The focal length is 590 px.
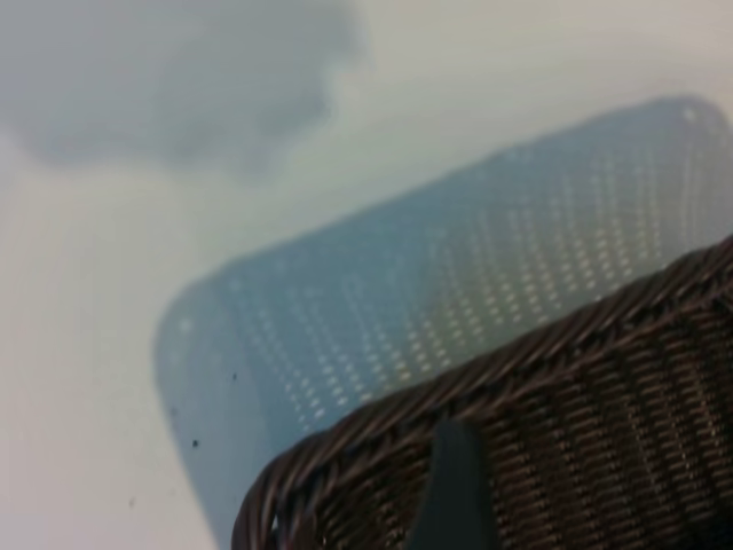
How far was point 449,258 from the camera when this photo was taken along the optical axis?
27.1cm

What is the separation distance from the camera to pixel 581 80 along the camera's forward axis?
28.8cm

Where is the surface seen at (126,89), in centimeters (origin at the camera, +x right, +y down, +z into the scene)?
(-9.9, -6.9, 24.0)

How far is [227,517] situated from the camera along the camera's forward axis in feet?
0.813

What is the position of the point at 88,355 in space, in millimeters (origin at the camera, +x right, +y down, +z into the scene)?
(-112, 38, 235)

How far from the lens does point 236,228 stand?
252 millimetres

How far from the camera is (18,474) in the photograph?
0.231 metres

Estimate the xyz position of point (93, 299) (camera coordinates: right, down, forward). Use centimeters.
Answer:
(-11.1, 1.6, 23.6)

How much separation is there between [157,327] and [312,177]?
3.53 inches

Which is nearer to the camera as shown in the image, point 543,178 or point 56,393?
point 56,393

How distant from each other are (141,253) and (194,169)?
0.041 metres

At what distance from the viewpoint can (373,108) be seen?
0.868ft

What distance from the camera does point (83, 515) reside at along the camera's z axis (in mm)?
239

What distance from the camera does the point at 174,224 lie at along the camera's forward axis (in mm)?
247

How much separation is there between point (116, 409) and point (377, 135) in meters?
0.159

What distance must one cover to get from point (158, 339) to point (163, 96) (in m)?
0.099

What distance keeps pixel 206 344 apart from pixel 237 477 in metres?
0.057

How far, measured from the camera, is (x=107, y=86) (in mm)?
239
